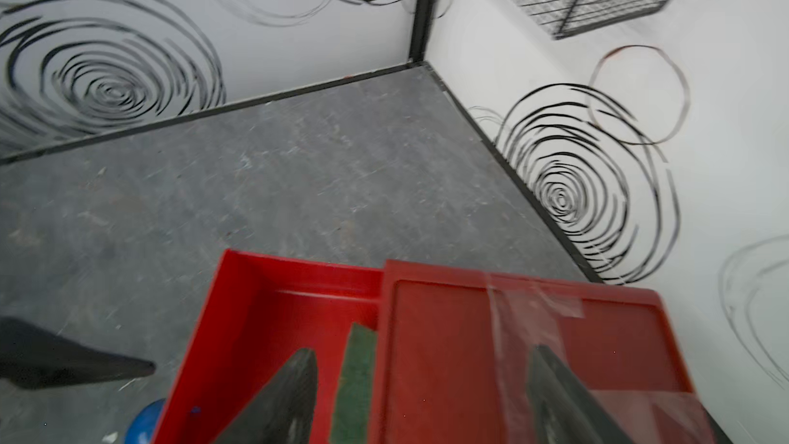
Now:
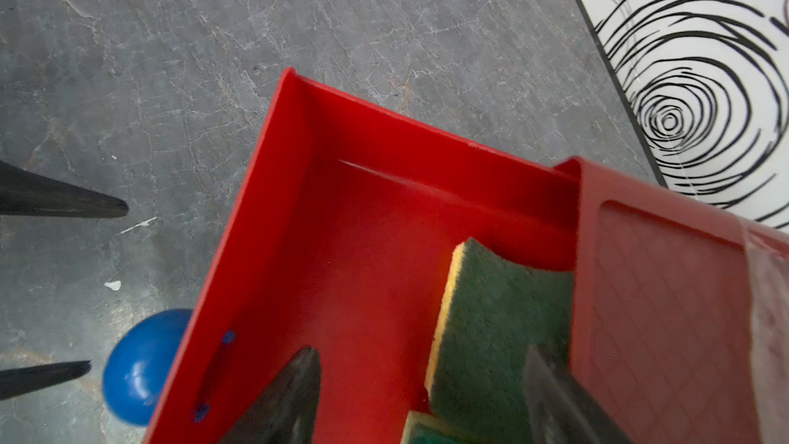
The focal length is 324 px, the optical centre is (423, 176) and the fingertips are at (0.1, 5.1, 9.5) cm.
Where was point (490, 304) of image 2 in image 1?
[366, 362]
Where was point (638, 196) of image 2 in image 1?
[417, 273]
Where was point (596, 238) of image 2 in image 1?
[391, 305]
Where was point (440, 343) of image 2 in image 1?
[336, 396]
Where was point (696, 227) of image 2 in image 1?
[455, 284]
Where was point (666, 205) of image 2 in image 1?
[435, 274]
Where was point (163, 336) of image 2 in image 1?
[153, 415]
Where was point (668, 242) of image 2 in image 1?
[440, 297]
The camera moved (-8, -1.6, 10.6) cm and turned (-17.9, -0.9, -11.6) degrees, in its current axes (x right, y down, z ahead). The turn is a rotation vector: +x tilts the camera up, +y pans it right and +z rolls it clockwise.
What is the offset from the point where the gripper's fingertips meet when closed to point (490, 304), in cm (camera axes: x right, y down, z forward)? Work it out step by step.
In image 1: (366, 362)
Lens distortion: small
With the camera's turn undone = (366, 362) rotated by (17.9, 0.9, 11.6) degrees = (354, 232)
Disparity in x = 354 − 490 = -136 px
Pixels from centre = 354 − 423 = -69 px
Depth = (focal length × move right − pixels from centre × move ahead) / disparity = (324 × (-8) − (-69) × 10.6) / (-136) = (-2592 − (-731.4)) / (-136) = -1860.6 / (-136) = 13.7 cm
Right of the camera ≈ 2.8 cm
Down from the camera ≈ 5.0 cm
Offset = (right, down, depth) − fingertips = (2.8, 5.0, 13.7) − (0.1, 5.1, 9.5) = (2.7, -0.1, 4.2) cm
Would closing now pinch that exact spot? no
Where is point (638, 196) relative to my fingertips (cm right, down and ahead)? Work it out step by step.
In image 1: (417, 273)
Lens distortion: small
With the camera's turn undone = (417, 273) rotated by (17.9, 0.9, 11.6) degrees = (414, 167)
Disparity in x = 414 − 638 = -224 px
Pixels from centre = 414 − 423 = -9 px
Depth = (focal length × move right − pixels from centre × move ahead) / disparity = (324 × (-8) − (-9) × 10.6) / (-224) = (-2592 − (-95.4)) / (-224) = -2496.6 / (-224) = 11.1 cm
Right of the camera = (x − centre x) × depth / focal length = (638 − 423) × 11.1 / 324 = 7.4 cm
Down from the camera = (y − centre y) × depth / focal length = (196 − 176) × 11.1 / 324 = 0.7 cm
Offset = (right, down, depth) − fingertips = (7.4, 0.7, 11.1) − (0.1, 5.1, 9.5) = (7.3, -4.4, 1.6) cm
Would closing now pinch that exact spot? no
